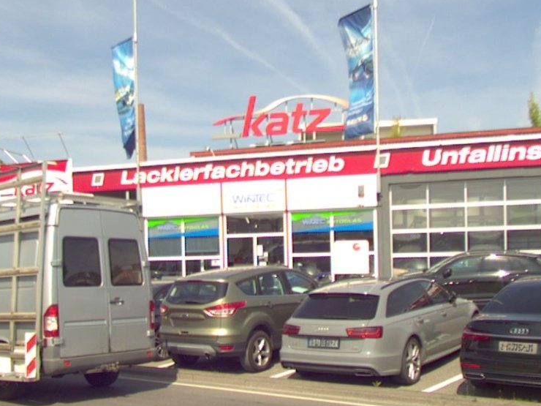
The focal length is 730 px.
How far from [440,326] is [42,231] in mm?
6222

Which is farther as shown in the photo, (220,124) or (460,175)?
(220,124)

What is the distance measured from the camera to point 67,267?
8378mm

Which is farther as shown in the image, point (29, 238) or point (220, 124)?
point (220, 124)

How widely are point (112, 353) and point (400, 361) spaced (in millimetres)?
4246

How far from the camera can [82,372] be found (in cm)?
777

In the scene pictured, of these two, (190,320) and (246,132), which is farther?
(246,132)

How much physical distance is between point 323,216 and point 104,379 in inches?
589

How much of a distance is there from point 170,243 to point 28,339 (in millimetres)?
2241

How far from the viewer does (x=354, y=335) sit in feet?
33.1

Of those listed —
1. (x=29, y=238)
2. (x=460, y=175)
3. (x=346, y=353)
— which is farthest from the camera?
(x=460, y=175)

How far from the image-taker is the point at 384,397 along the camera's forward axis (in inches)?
364

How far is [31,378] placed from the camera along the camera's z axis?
8.46m

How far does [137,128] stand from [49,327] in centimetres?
1579

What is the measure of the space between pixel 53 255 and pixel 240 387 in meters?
3.49

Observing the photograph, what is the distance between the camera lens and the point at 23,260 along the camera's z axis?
29.2 feet

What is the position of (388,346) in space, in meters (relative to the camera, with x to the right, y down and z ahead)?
(1.61, 1.92, 10.14)

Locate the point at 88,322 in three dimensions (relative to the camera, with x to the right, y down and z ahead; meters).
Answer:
(-2.06, 1.31, 7.99)

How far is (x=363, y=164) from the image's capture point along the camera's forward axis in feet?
72.8

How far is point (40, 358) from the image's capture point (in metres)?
8.55

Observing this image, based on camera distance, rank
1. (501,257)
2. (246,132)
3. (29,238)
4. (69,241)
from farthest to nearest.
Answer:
1. (246,132)
2. (501,257)
3. (29,238)
4. (69,241)

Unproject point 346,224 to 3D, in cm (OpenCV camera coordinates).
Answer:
(223, 66, 2234)

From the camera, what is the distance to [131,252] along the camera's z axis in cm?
1023
